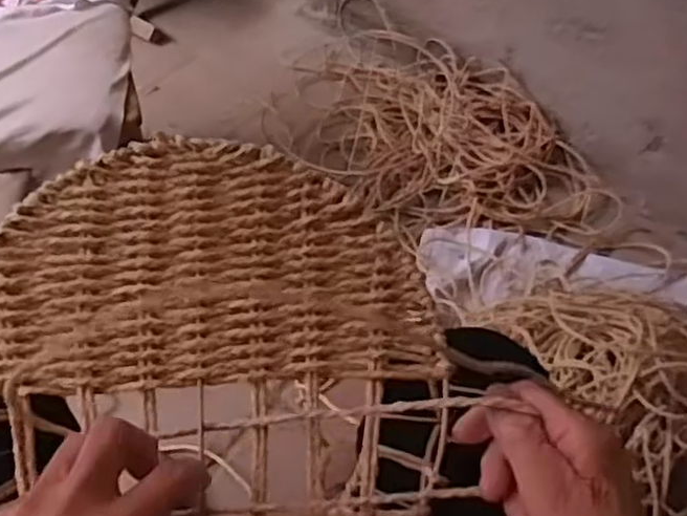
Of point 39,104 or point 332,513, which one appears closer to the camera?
point 332,513

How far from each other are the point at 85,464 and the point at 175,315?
0.354ft

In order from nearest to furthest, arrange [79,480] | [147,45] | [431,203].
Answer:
[79,480], [431,203], [147,45]

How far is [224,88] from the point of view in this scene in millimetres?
1454

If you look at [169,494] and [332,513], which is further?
[332,513]

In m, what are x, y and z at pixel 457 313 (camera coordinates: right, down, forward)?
(0.161, 0.080, 1.094)

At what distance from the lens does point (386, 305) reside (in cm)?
43.7

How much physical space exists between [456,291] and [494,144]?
32.4 cm

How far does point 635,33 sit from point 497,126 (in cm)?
28.0

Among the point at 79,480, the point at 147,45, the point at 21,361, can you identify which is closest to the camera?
the point at 79,480

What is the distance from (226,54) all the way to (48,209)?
116.9cm

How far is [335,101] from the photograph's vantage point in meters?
1.394

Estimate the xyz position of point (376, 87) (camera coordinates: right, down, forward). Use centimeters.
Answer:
(5.8, -31.6, 142.1)

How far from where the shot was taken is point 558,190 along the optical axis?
134.1cm

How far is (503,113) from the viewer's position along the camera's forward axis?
1.323 m

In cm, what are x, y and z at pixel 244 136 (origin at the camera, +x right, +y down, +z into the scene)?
(-18.3, -21.9, 136.4)

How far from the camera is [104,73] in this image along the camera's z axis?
2.929ft

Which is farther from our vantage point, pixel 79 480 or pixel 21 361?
pixel 21 361

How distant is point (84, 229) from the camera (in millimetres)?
415

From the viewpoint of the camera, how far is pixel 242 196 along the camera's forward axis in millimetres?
435

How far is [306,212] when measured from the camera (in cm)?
44.3

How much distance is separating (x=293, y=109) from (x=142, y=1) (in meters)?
0.462

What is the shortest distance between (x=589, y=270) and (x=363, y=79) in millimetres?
546
